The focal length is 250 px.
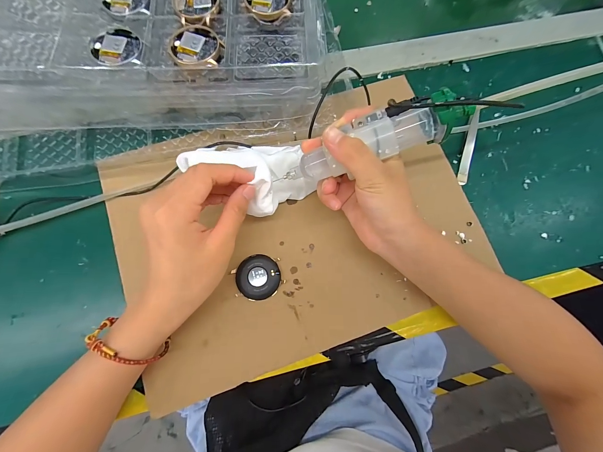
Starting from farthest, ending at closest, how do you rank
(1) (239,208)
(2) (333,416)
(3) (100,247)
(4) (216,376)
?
(2) (333,416), (3) (100,247), (4) (216,376), (1) (239,208)

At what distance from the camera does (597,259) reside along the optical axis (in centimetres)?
27.9

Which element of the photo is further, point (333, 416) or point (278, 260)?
point (333, 416)

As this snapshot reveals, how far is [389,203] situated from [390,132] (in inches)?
2.09

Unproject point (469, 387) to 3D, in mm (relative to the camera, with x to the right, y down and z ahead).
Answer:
(625, 601, 939)

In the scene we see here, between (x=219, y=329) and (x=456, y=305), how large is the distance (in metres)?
0.220

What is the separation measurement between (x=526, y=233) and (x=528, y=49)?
0.827 feet

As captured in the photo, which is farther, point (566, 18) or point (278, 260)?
point (566, 18)

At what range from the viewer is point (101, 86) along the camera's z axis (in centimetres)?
22.7

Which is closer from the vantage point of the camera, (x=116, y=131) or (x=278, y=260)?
(x=278, y=260)

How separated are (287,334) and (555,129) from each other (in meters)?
0.395

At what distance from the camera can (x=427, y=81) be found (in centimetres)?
32.0

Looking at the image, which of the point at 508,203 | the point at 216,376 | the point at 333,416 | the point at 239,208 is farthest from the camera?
the point at 333,416

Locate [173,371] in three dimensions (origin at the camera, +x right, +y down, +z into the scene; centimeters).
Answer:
(-11.7, 13.3, 23.1)

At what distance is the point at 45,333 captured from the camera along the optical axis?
0.243m

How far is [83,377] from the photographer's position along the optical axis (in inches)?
7.26

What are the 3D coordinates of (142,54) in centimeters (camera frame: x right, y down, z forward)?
(-14.3, -15.4, 22.8)

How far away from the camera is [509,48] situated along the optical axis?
33.3 centimetres

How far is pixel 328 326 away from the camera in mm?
249

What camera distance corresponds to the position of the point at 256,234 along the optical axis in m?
0.261

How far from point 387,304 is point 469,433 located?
43.57 inches

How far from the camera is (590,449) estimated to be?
0.186 meters

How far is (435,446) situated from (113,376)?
1148mm
